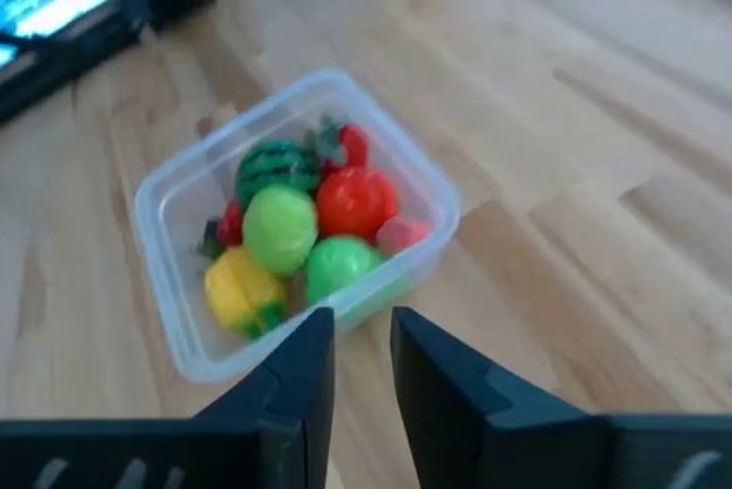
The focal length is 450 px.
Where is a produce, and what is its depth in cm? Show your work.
Pixel: (291, 227)
Endpoints: (262, 266), (296, 189)
Size in the image = √((296 - 262)² + (266 - 189)²) = 84 px
Physical size ≈ 5.0 cm
Distance = focal length · physical size / size in the image = 450 · 5.0 / 84 = 26.8 cm
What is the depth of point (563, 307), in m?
0.252
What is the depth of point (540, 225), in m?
0.282
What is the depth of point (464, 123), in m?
0.344
